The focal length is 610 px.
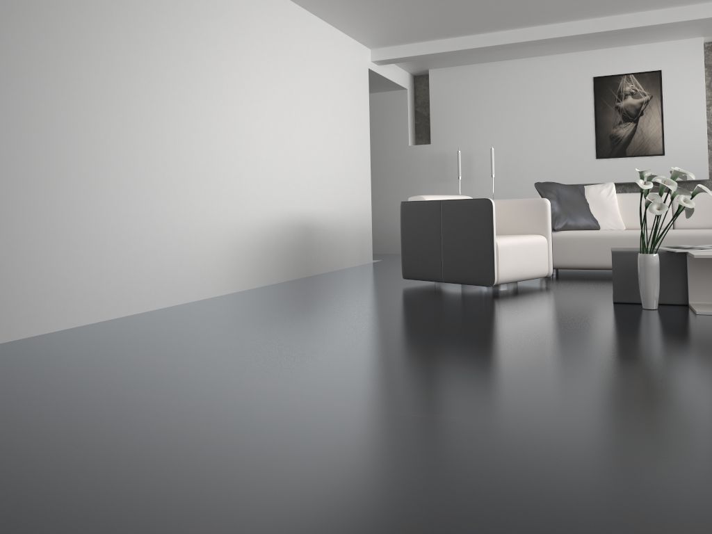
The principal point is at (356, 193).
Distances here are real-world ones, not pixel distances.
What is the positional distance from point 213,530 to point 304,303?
283 centimetres

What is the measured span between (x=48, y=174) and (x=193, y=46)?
1502 mm

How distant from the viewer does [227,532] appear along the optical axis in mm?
1115

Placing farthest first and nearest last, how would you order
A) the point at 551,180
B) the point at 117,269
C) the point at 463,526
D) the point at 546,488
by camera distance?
the point at 551,180 > the point at 117,269 > the point at 546,488 > the point at 463,526

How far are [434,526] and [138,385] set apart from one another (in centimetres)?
133

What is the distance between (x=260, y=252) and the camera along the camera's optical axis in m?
4.92

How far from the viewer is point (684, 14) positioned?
5900 mm

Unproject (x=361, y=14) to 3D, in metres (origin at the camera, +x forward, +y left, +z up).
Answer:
(5.95, -0.05, 1.74)

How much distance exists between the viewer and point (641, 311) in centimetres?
336

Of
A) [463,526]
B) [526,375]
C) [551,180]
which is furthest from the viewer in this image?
[551,180]

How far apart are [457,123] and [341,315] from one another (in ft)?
16.9

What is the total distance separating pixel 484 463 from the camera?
1.39 m

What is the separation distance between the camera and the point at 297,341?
278cm

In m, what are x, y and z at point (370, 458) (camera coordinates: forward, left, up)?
(1.43, -0.03, -0.62)

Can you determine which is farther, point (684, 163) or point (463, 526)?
point (684, 163)

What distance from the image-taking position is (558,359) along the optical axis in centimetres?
235

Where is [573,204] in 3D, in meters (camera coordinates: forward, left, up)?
(5.47, -1.94, -0.10)

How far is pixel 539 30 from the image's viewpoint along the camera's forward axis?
21.2 feet

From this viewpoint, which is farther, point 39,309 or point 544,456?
point 39,309

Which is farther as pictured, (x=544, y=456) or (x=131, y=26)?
(x=131, y=26)

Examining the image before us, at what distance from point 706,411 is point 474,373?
72 centimetres

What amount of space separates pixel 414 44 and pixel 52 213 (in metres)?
4.81

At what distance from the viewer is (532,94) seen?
7.75 m
